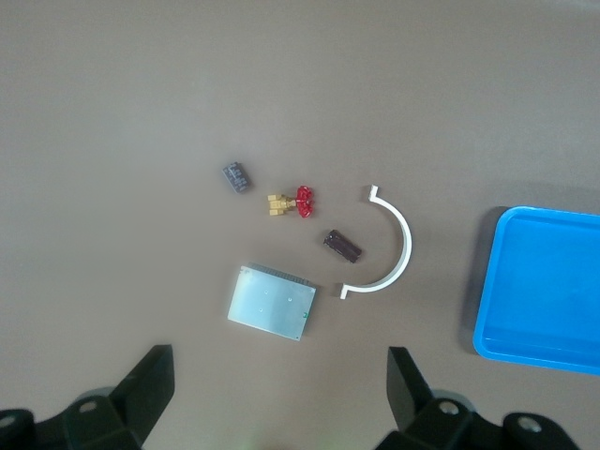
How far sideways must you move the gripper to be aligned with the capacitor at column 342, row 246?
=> Maybe 3.0 inches right.
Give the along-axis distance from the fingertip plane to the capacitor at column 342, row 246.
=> Around 17.3 inches to go.
